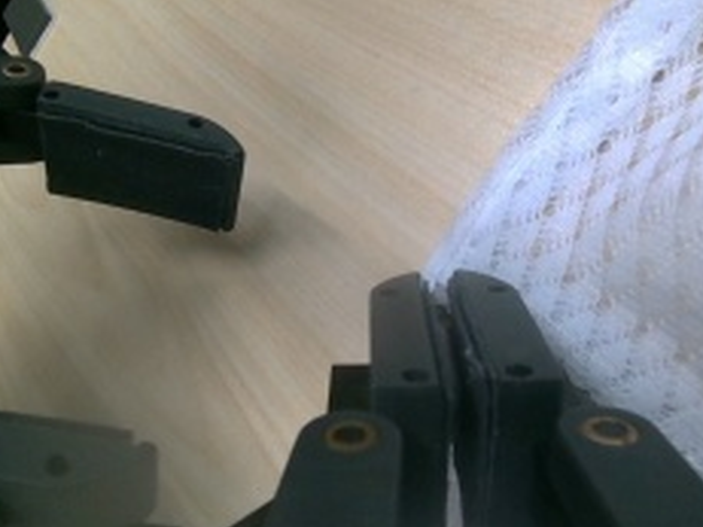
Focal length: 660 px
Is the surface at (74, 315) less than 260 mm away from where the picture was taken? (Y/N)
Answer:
Y.
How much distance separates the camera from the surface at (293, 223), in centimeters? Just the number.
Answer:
15.2
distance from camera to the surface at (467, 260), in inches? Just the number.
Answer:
4.0
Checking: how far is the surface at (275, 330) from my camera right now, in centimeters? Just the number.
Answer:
14.7
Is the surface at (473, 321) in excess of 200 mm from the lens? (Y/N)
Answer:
N.
